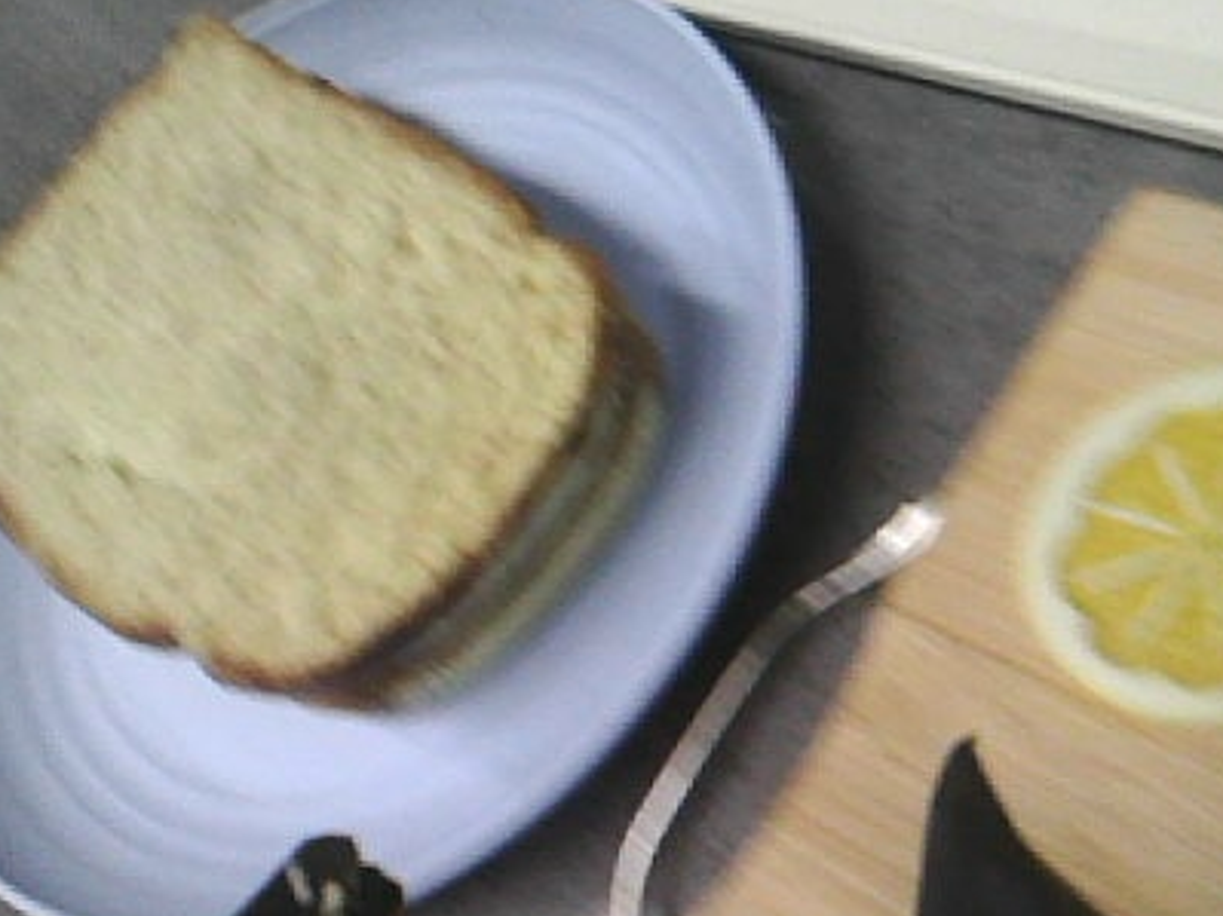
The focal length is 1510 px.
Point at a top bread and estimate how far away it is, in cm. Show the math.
Pixel: (283, 387)
Edge pixels: (106, 618), (470, 160)
Size in pixels = √((470 − 106)² + (618 − 160)²) = 585 px
Actual size ≈ 10.8 cm
Distance = focal length × actual size ÷ size in pixels = 1510 × 10.8 ÷ 585 = 27.9 cm
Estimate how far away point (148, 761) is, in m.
0.33
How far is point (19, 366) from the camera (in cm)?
30.1
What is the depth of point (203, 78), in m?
0.30
